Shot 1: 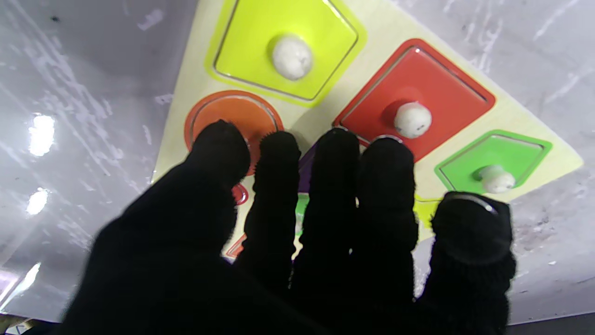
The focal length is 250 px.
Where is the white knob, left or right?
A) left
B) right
B)
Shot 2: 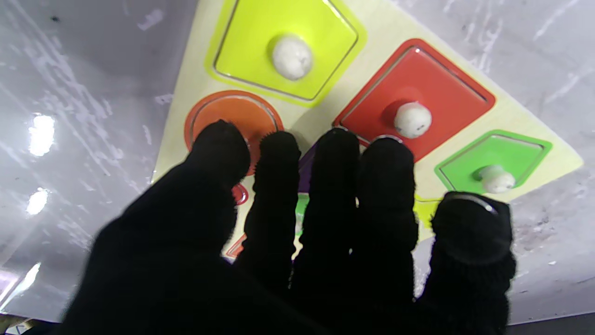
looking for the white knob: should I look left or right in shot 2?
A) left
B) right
B)
